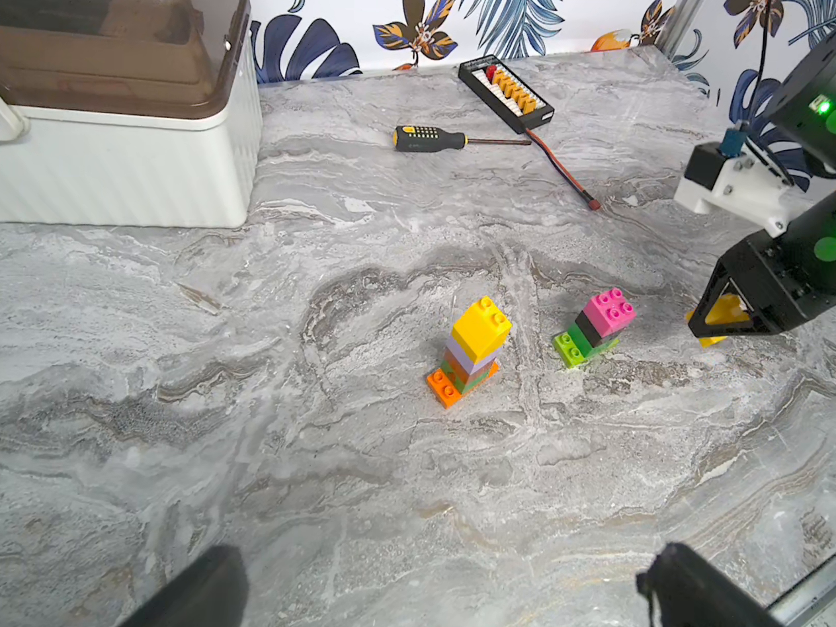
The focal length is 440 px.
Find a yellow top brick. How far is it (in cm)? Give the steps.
Pixel: (481, 331)
Opposite edges: (461, 346), (502, 313)
Apparent span = sqrt((502 - 461)^2 + (346 - 313)^2) = 53 px
Actual span ≈ 4.0 cm
Distance from the camera = focal length * actual span / apparent span = 440 * 4.0 / 53 = 33.2 cm
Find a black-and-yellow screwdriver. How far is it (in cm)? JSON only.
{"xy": [415, 138], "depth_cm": 54.8}
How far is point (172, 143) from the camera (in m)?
0.363
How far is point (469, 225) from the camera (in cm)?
51.5
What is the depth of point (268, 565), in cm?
31.7
